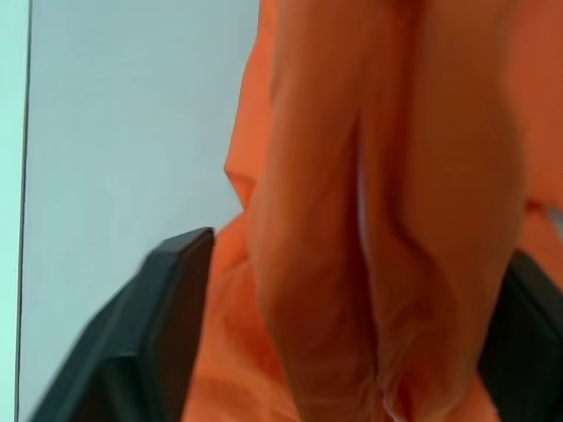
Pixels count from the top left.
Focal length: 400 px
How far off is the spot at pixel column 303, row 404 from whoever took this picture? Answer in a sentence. The depth is 9.0 cm.
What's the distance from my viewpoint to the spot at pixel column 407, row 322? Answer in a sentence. That's 7.4 cm.
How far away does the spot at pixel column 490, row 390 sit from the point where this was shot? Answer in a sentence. The camera is 7.8 cm from the spot at pixel column 490, row 390.
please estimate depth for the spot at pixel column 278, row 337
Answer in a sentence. The spot at pixel column 278, row 337 sits about 8.1 cm away.
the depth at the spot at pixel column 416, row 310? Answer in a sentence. It's 7.3 cm away.
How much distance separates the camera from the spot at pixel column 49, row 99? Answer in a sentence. The spot at pixel column 49, row 99 sits about 24.7 cm away.
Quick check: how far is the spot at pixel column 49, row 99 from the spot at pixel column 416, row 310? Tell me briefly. Roughly 25.6 cm.
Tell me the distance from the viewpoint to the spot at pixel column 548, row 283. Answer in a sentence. Its depth is about 7.1 cm.
